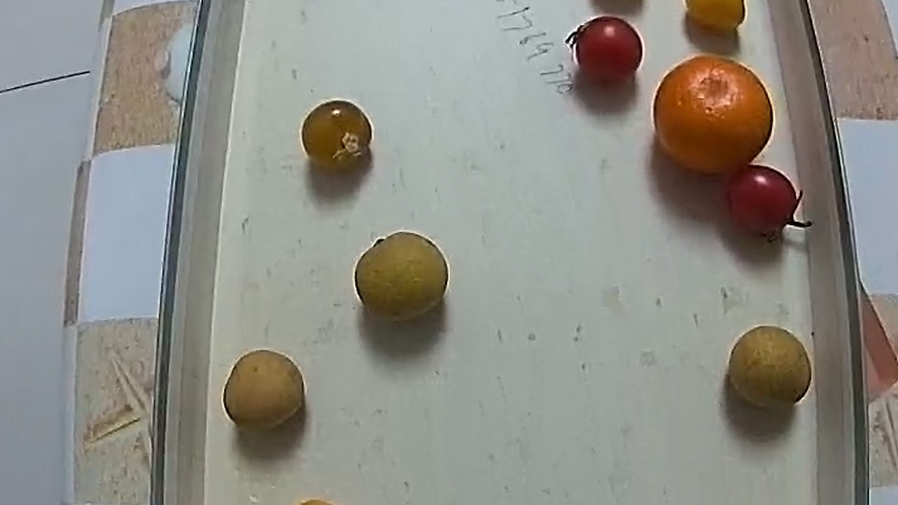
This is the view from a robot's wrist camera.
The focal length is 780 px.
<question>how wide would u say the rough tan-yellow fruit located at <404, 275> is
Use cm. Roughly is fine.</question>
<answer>3 centimetres</answer>
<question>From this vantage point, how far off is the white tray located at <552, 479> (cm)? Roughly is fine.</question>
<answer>24 centimetres</answer>
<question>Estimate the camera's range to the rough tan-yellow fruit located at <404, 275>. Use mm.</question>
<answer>233 millimetres</answer>
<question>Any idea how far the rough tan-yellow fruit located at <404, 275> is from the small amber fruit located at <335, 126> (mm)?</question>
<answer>57 millimetres</answer>
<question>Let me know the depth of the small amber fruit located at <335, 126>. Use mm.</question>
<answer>247 millimetres</answer>
